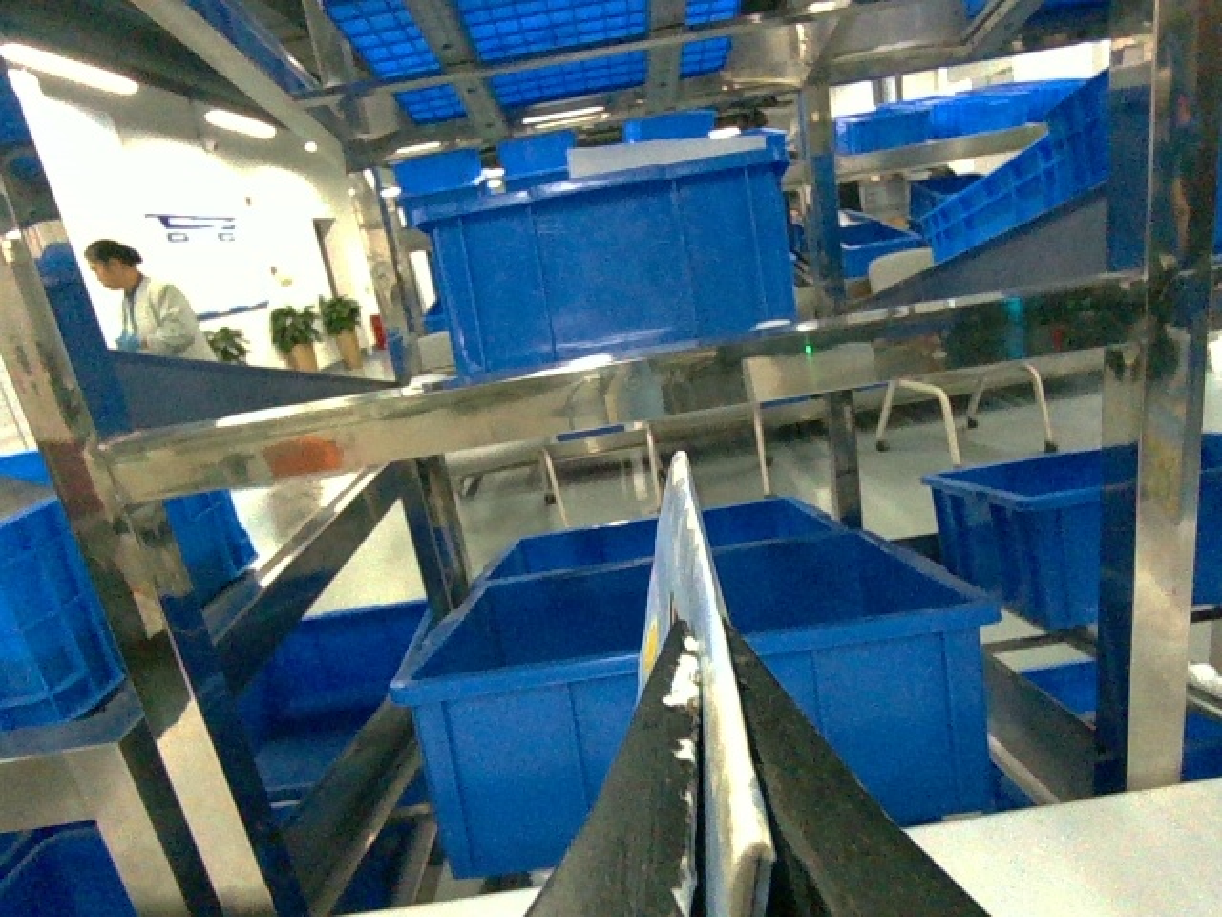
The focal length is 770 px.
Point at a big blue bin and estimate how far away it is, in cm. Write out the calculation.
Location: (621, 262)
Endpoints: (440, 295), (786, 233)
Apparent size = √((786 − 440)² + (295 − 233)²) = 352 px
Actual size ≈ 32.5 cm
Depth = focal length × actual size ÷ apparent size = 770 × 32.5 ÷ 352 = 71.1 cm
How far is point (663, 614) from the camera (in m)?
0.139
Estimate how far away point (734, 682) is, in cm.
8.4
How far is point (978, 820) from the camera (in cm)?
52.4
